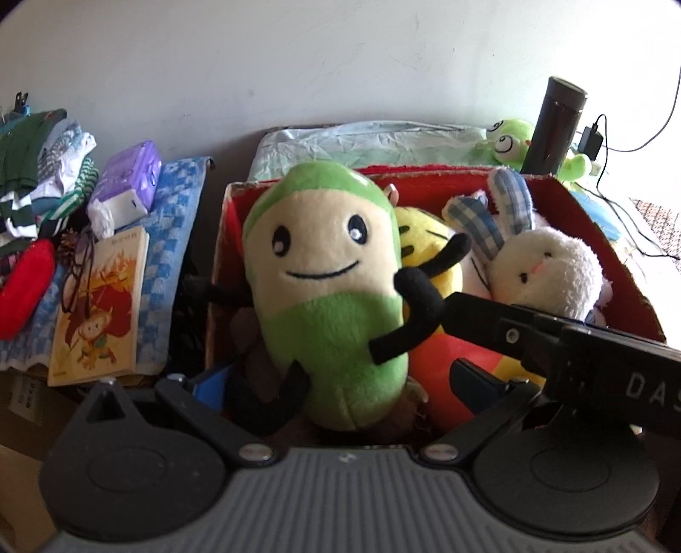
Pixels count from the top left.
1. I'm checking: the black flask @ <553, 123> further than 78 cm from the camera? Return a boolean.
false
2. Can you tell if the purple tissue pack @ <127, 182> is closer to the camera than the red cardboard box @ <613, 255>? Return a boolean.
false
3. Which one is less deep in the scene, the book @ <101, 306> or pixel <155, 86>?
book @ <101, 306>
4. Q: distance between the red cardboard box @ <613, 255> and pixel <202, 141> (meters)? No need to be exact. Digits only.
0.66
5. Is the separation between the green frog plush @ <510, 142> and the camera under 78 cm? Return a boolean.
true
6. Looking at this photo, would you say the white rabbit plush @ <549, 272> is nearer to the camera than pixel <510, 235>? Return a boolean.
true
